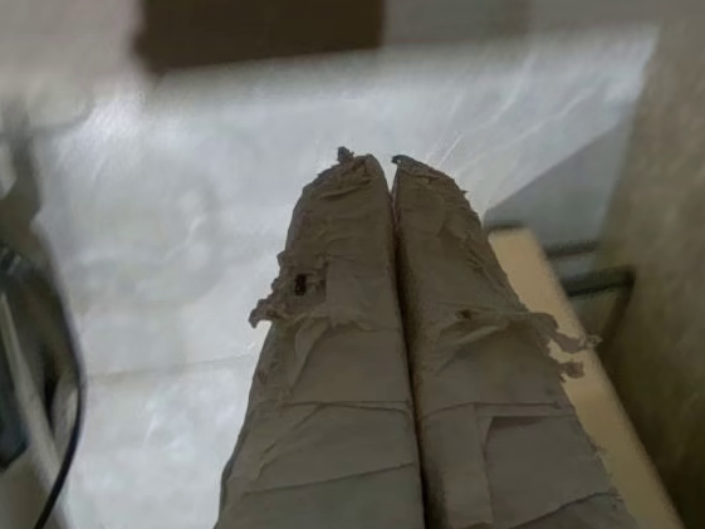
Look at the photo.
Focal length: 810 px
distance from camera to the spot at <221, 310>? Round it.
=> 31 inches.
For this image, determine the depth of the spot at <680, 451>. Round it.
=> 28 inches.
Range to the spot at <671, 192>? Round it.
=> 26 inches.
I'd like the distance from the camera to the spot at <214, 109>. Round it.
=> 25 inches.
